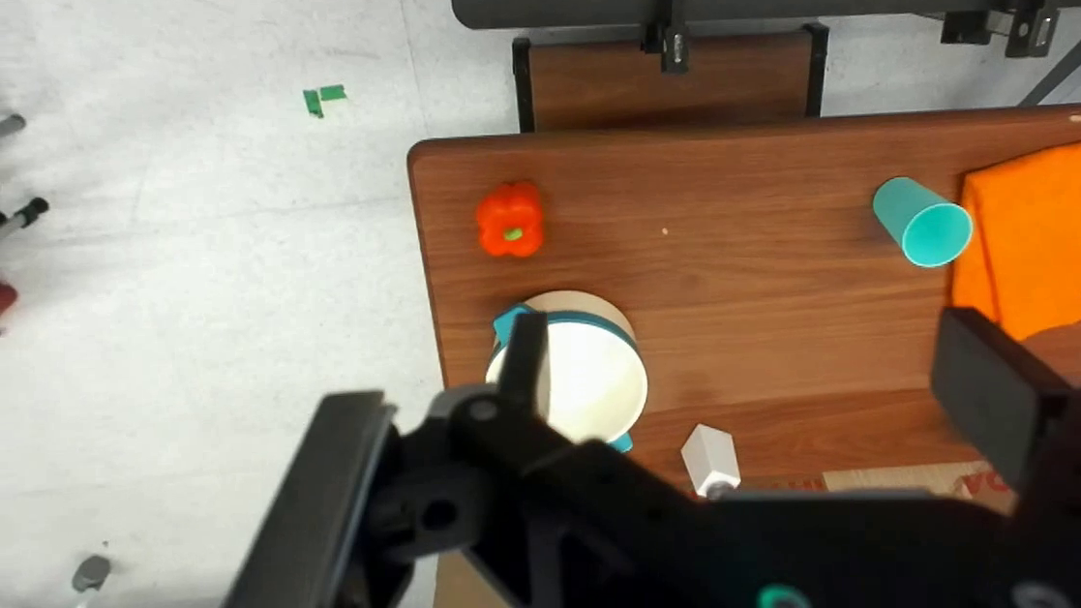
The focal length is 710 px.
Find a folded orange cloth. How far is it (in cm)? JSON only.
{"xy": [1067, 221], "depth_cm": 60.2}
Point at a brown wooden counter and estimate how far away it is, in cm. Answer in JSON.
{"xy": [763, 288], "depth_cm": 61.0}
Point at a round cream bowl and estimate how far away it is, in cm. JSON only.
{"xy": [594, 378], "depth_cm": 57.7}
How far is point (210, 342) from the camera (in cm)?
146.7
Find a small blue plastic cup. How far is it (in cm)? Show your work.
Location: (924, 223)
Edges: (873, 198), (963, 250)
Span in pixels = sqrt((963 - 873)**2 + (250 - 198)**2) = 104 px
Real span ~ 7.9 cm
Distance = focal length * real span / span in pixels = 710 * 7.9 / 104 = 53.9 cm
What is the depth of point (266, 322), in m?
1.46
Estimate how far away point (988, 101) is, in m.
1.38
